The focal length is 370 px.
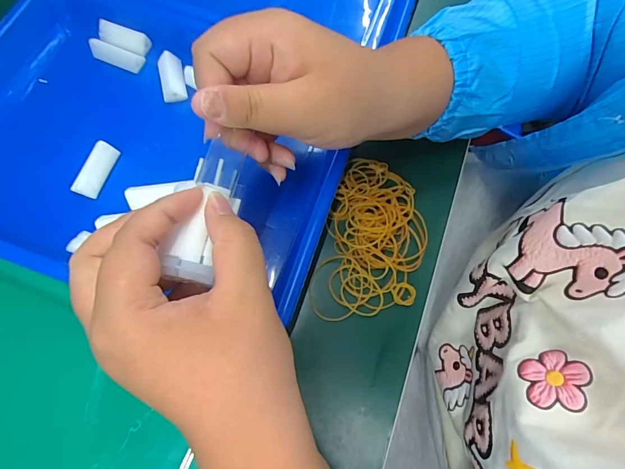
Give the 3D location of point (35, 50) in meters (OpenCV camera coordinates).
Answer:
(-0.250, -0.167, 0.338)

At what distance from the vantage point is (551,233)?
217 millimetres

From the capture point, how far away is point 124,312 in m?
0.16

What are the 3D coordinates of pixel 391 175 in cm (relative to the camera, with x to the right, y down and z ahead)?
(6.8, -5.0, 32.2)

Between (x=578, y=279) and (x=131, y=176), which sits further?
(x=131, y=176)

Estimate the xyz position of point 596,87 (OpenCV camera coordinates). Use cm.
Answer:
(22.5, -11.6, 29.6)

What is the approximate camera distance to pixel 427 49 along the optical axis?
0.834 feet

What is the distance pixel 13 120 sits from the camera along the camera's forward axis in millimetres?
328

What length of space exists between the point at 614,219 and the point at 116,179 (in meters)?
0.34

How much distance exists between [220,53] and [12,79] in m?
0.26

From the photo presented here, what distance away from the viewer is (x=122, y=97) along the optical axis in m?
0.34

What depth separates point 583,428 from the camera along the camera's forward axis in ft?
0.62

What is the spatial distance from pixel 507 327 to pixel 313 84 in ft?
0.66

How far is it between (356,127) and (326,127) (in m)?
0.02

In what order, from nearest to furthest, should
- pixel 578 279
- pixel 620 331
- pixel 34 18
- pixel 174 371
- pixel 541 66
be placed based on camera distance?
pixel 174 371, pixel 620 331, pixel 578 279, pixel 541 66, pixel 34 18

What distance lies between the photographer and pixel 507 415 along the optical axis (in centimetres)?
21.1

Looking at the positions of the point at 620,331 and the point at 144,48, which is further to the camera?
the point at 144,48

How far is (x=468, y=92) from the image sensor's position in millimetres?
262

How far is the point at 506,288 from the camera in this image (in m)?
0.27

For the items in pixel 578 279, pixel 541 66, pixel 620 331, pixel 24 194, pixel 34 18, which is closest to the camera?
pixel 620 331

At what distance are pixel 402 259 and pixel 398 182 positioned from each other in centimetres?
6.9

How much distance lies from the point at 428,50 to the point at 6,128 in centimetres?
35.2

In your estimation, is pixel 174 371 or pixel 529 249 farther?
pixel 529 249
